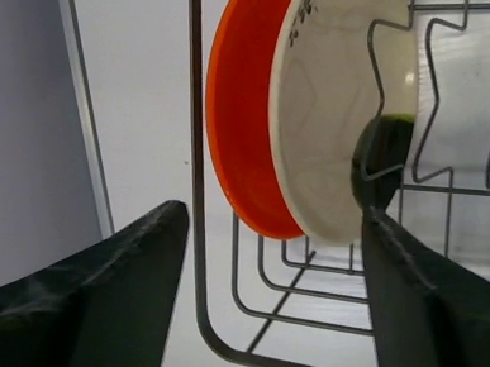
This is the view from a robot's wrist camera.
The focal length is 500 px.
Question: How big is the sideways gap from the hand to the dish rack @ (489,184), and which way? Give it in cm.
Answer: right by 13.0 cm

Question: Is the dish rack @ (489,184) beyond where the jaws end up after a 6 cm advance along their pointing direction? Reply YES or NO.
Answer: YES

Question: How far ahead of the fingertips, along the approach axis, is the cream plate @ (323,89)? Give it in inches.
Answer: ~3.6 in

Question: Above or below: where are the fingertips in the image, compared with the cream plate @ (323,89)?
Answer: below

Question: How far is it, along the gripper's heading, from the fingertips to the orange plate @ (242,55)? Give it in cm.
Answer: ~8.8 cm

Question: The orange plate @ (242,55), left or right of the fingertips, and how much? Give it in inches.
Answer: left by 0.6 in

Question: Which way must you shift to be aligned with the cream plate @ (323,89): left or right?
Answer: right

